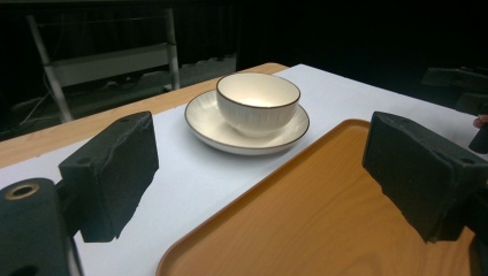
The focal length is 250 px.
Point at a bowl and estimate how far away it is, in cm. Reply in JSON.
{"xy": [258, 97], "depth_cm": 39.4}
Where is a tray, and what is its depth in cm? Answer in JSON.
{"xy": [314, 223], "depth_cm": 24.6}
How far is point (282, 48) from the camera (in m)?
1.277
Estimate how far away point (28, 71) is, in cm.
151.7
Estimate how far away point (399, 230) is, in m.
0.246
